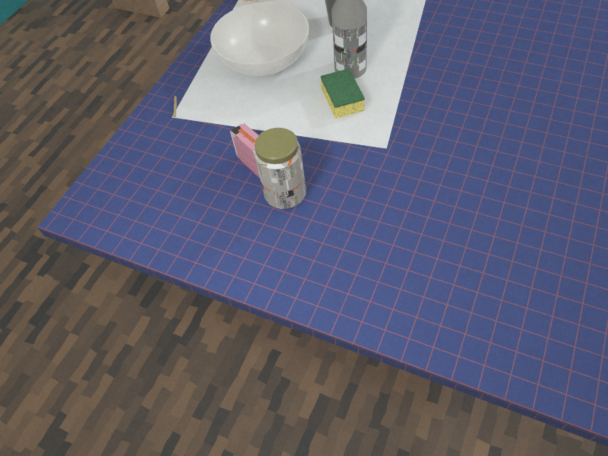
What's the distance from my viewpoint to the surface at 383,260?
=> 84.6 centimetres
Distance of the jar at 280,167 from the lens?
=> 82.8 centimetres
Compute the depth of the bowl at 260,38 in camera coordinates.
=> 116.6 centimetres
